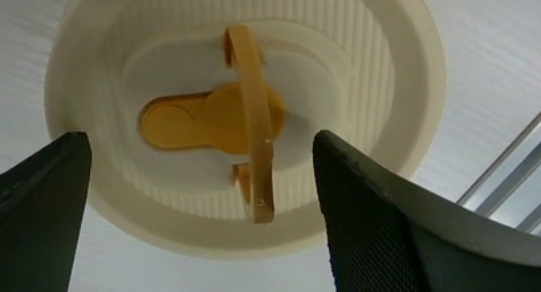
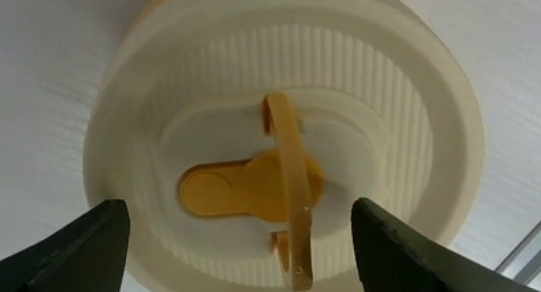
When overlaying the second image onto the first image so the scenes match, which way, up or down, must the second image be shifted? up
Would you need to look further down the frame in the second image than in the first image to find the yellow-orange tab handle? yes
